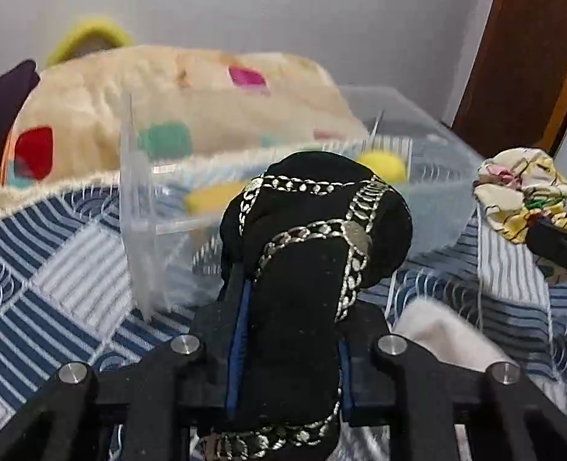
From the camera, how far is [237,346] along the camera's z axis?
0.087 m

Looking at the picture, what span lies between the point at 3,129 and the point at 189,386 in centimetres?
65.3

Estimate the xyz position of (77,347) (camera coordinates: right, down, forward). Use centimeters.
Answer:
(-12.1, 7.3, 19.0)

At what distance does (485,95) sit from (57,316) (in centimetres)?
243.7

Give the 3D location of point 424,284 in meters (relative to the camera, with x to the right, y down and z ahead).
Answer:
(0.103, 0.042, 0.261)

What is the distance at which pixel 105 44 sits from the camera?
3.956 feet

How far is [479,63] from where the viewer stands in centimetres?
195.9

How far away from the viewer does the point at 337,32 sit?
1.609 metres

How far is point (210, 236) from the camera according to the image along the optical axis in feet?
0.608

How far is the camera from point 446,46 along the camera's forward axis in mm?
1931

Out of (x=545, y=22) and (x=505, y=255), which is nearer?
(x=505, y=255)

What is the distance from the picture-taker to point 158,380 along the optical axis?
72mm

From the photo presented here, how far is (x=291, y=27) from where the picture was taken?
59.33 inches

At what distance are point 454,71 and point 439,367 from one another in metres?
2.520

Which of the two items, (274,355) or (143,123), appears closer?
(274,355)

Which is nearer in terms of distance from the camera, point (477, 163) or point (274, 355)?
point (274, 355)

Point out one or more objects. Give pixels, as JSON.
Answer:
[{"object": "clear bin", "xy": [162, 212]}]

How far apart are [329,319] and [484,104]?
241.8 centimetres
